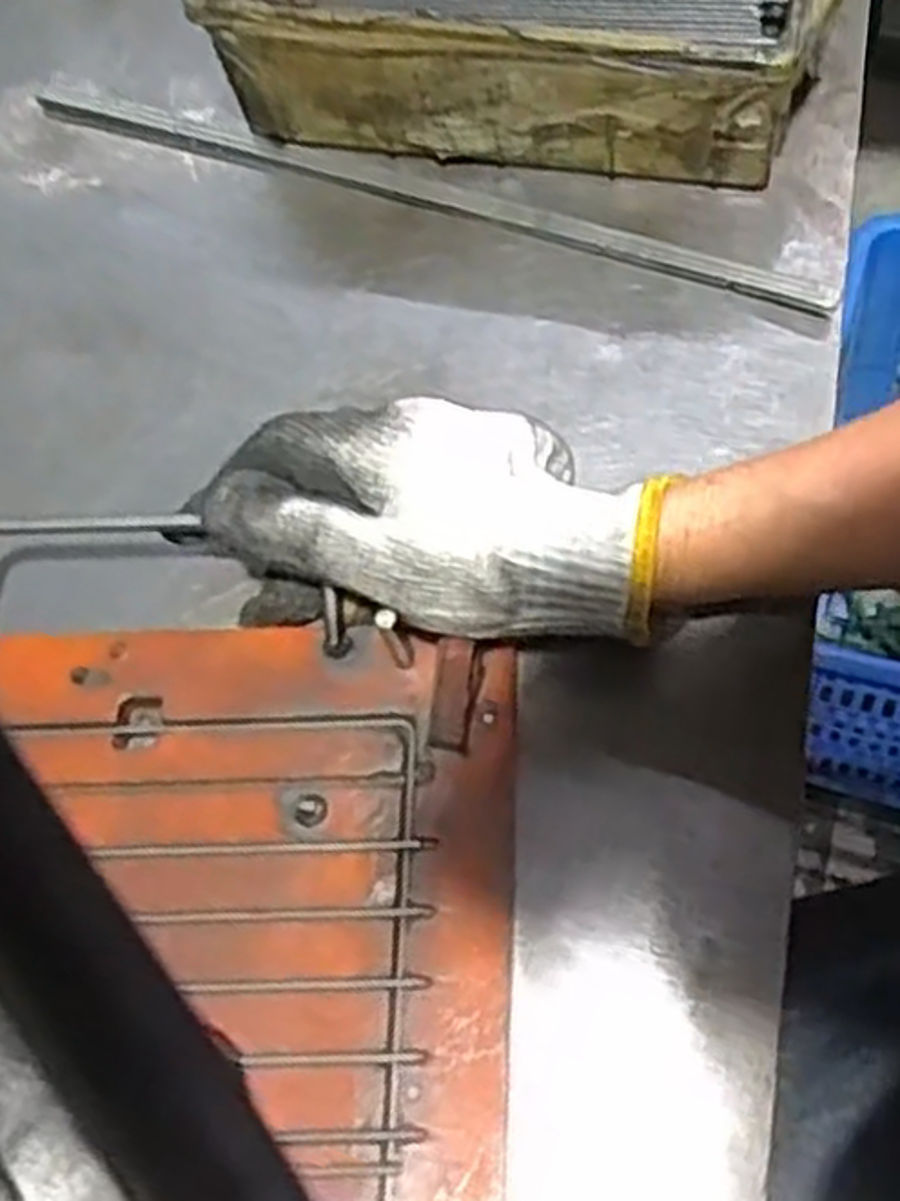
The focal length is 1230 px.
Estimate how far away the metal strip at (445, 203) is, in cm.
51.2
